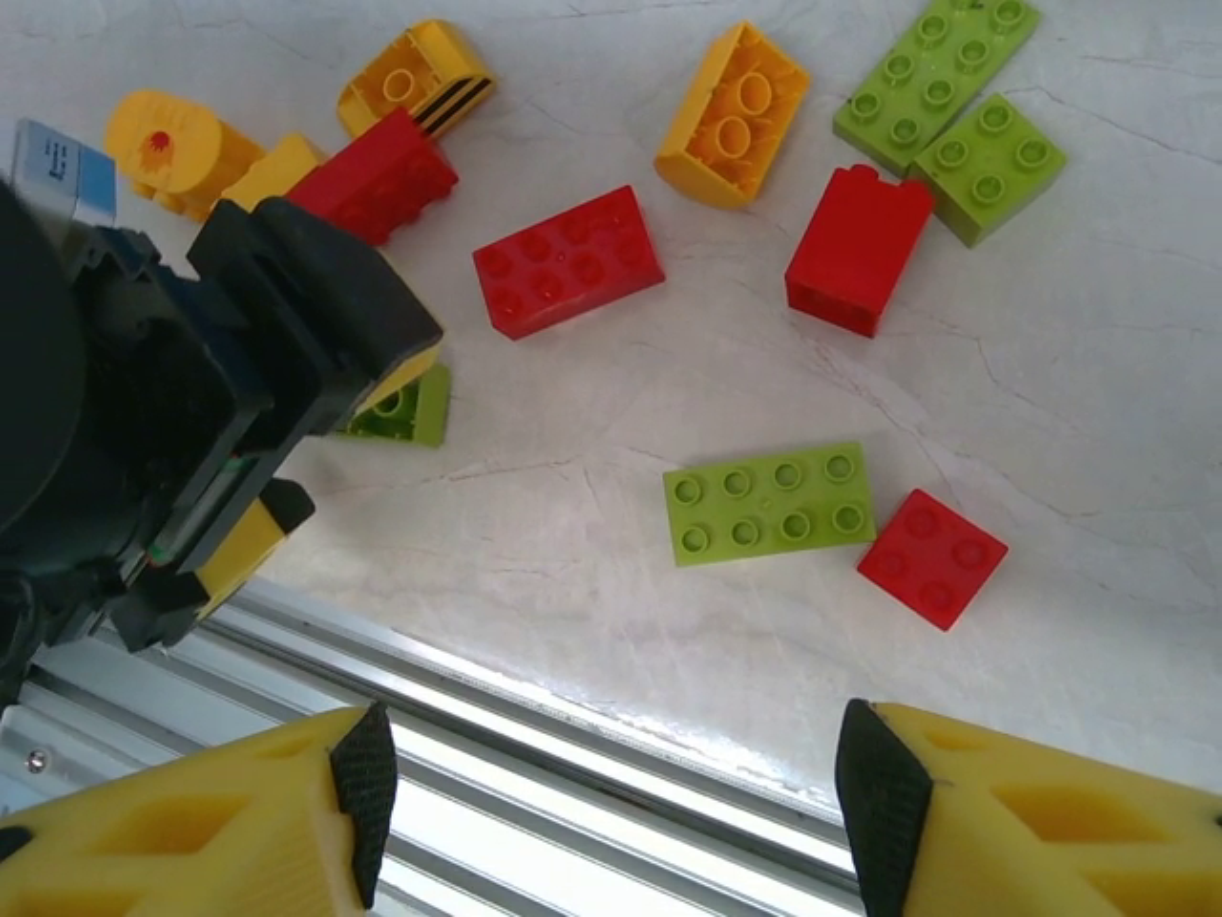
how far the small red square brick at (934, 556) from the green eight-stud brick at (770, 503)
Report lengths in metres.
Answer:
~0.051 m
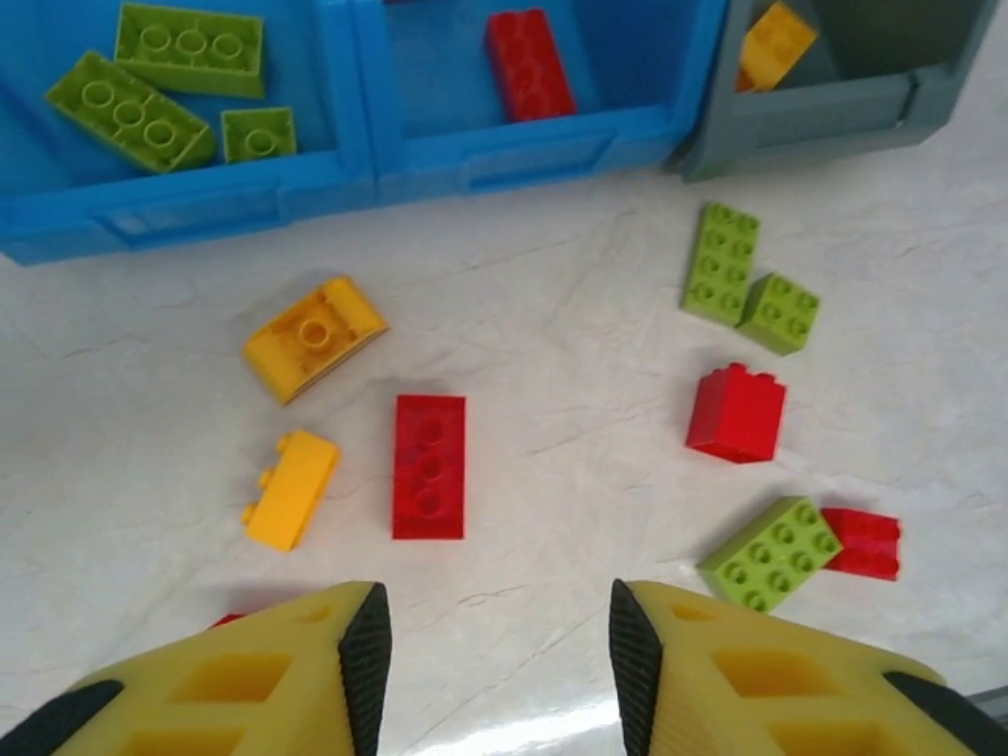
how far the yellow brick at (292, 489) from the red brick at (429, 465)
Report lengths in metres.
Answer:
~0.059 m
